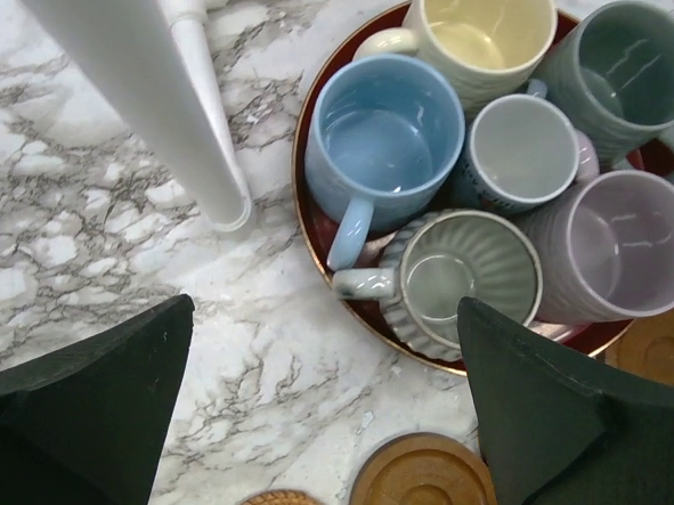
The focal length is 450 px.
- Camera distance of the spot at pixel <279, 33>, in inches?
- 14.4 inches
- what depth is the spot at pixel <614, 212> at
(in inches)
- 12.2 inches
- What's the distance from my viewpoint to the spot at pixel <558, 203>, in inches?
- 10.8 inches
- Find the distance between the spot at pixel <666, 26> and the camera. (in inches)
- 11.5 inches
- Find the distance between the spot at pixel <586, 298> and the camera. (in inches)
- 10.3 inches
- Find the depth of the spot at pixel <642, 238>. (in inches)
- 12.0 inches
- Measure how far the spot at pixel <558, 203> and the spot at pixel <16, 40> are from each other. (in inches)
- 16.4 inches
